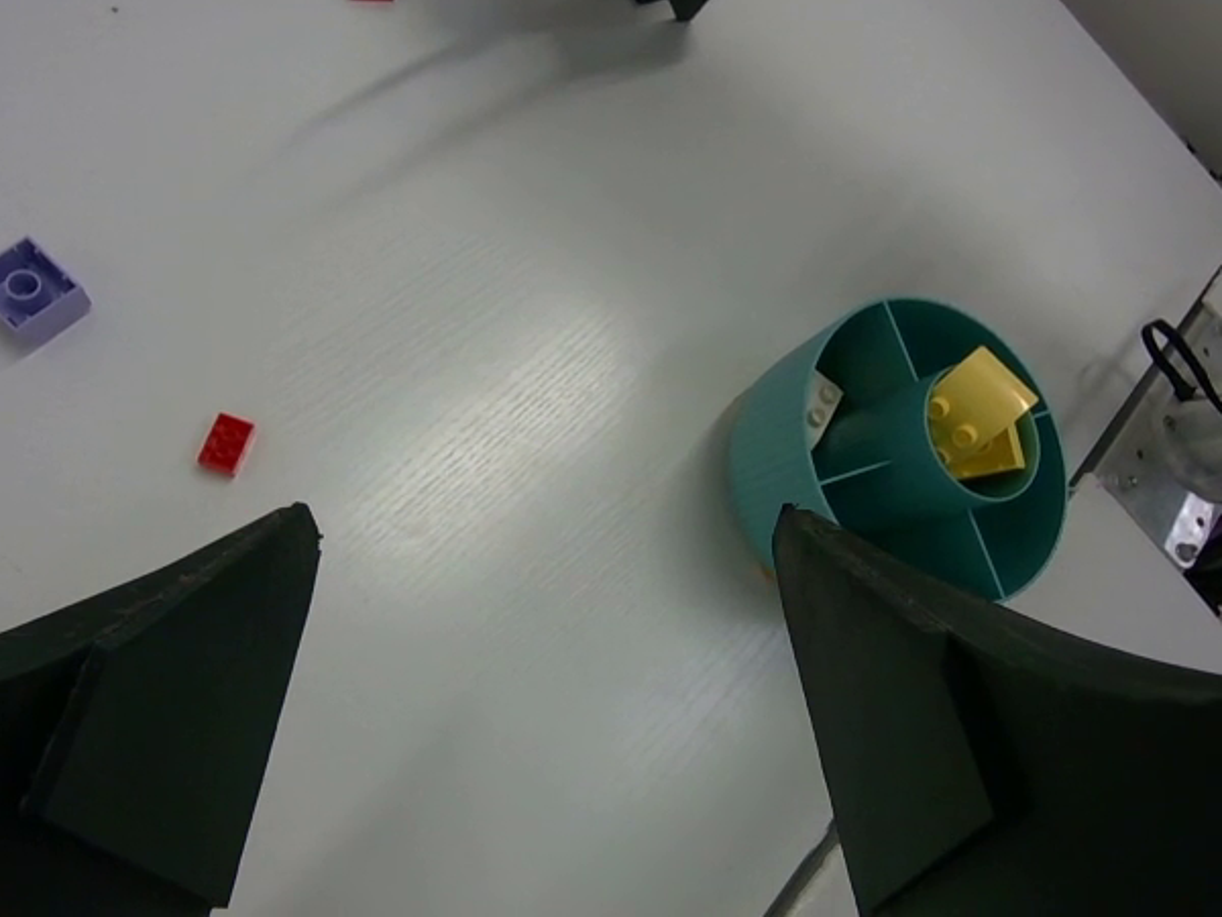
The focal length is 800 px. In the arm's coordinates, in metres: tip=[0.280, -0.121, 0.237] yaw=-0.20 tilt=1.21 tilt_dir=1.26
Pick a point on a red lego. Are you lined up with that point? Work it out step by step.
Red lego: pixel (225, 449)
Spot straight below the gripper: (423, 630)
Error right in the image ≈ -0.091 m
Error up in the image ≈ 0.074 m
Image right, in the arm's axes = (cos(yaw), sin(yaw)) = (cos(-0.20), sin(-0.20)) = (0.980, -0.199)
Image up, in the arm's axes = (-sin(yaw), cos(yaw)) = (0.199, 0.980)
Move = error right · image right + error up · image up = -0.091 · (0.980, -0.199) + 0.074 · (0.199, 0.980) = (-0.074, 0.091) m
Goal = tip + move = (0.280, -0.121) + (-0.074, 0.091) = (0.206, -0.030) m
Distance to move = √((-0.074)² + 0.091²) = 0.117 m
Lined up (within 0.02 m)? 0.117 ≥ 0.02, so no
